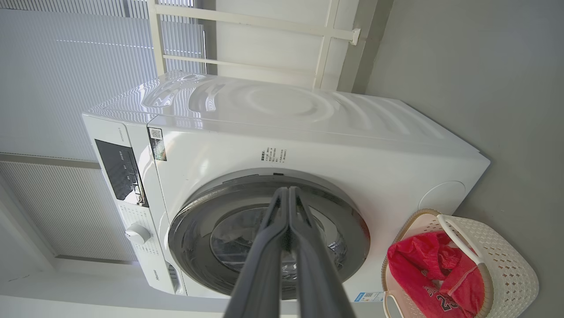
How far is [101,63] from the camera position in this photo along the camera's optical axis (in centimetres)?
100.6

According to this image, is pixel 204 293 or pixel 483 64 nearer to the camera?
pixel 483 64

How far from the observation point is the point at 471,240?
12.96 inches

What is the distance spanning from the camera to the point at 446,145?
43.2 cm

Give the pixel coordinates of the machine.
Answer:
(395, 149)

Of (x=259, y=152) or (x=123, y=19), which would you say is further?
(x=123, y=19)

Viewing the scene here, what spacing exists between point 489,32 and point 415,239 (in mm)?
494

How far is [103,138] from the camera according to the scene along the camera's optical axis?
39.4cm

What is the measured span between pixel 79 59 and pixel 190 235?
113.8 centimetres

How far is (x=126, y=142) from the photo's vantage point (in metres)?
0.398

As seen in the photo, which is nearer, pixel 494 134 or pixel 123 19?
pixel 494 134

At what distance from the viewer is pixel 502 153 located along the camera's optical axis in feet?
1.387

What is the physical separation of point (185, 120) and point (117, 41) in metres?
0.932

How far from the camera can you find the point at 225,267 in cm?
56.2

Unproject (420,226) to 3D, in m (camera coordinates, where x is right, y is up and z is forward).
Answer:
(0.319, -0.155, 0.484)

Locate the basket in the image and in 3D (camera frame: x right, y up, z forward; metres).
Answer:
[506,264], at (0.341, -0.161, 0.305)

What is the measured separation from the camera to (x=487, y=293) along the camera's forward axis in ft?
0.894

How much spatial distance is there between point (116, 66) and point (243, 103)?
930 millimetres

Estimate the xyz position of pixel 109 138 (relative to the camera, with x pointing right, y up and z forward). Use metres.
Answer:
(-0.321, 0.036, 0.394)
